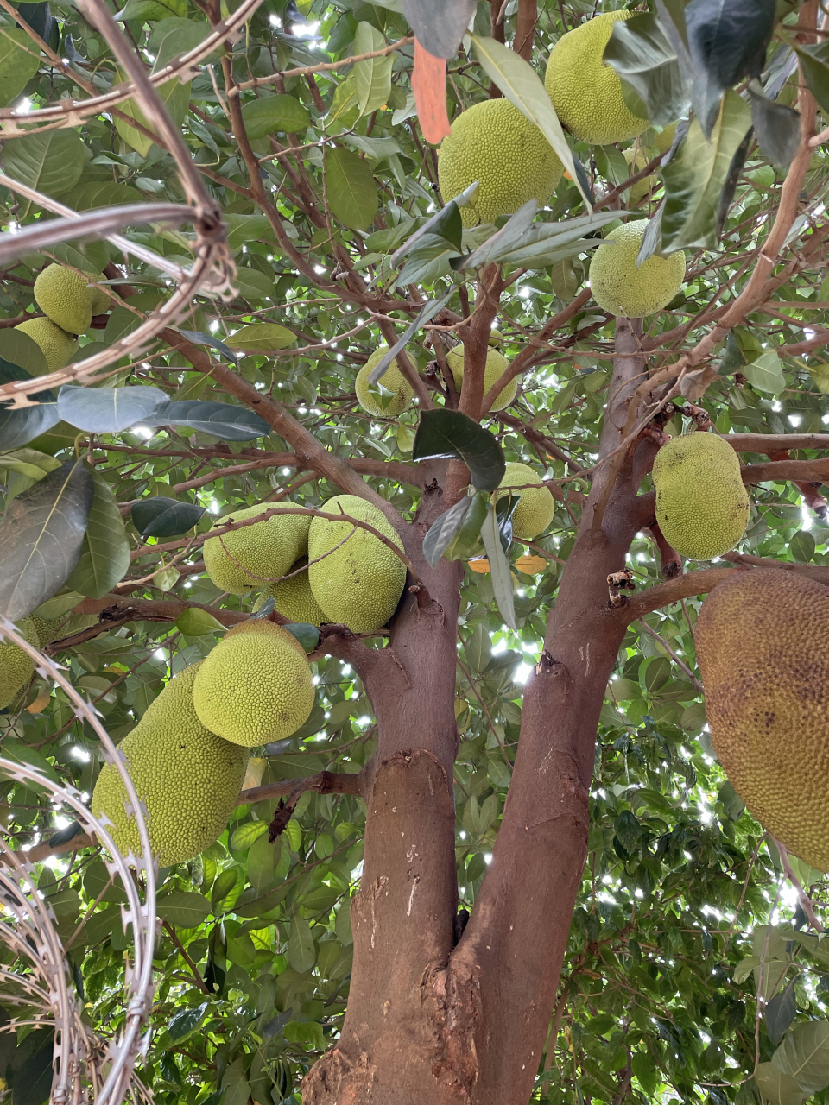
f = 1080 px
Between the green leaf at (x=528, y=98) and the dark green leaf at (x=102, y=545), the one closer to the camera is the green leaf.
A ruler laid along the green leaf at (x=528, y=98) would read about 15.8 centimetres.
